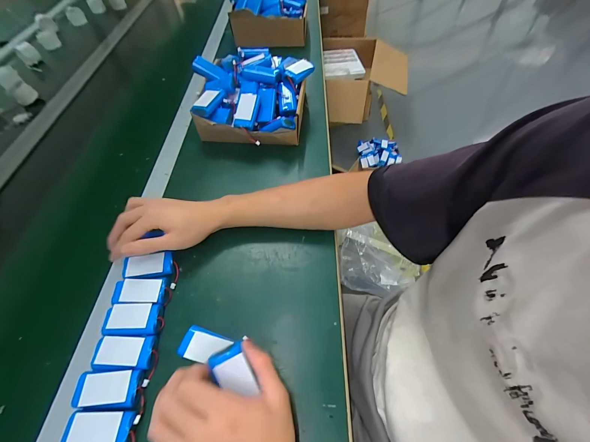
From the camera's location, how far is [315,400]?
0.31 meters

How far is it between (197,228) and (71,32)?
3.679 ft

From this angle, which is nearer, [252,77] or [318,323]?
[318,323]

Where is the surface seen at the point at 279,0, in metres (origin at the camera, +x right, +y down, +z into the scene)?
(-0.040, -0.570, 0.698)

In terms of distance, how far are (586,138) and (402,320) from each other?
0.35m

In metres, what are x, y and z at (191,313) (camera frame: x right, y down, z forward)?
(-0.139, 0.124, 0.361)

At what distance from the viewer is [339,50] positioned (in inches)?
59.20

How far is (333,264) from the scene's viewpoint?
0.40 m

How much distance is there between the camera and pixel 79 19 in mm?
967

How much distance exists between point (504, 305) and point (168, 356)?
14.41 inches

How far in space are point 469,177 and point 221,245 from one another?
32.9cm

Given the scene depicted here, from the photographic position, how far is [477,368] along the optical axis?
0.26 m

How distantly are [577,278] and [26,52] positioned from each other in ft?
4.10

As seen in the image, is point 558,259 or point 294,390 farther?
point 294,390

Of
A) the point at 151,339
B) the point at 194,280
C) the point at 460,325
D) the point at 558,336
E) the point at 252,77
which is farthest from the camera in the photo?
the point at 252,77

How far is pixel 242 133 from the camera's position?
1.650 feet

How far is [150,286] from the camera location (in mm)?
364

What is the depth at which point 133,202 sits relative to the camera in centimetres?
39.5

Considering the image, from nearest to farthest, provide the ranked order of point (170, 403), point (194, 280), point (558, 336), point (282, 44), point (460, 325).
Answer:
1. point (558, 336)
2. point (170, 403)
3. point (460, 325)
4. point (194, 280)
5. point (282, 44)

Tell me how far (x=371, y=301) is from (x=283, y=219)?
0.30m

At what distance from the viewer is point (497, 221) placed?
26.6 cm

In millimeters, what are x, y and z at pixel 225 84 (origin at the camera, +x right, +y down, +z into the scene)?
(-136, -268, 530)

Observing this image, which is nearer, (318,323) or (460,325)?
(460,325)
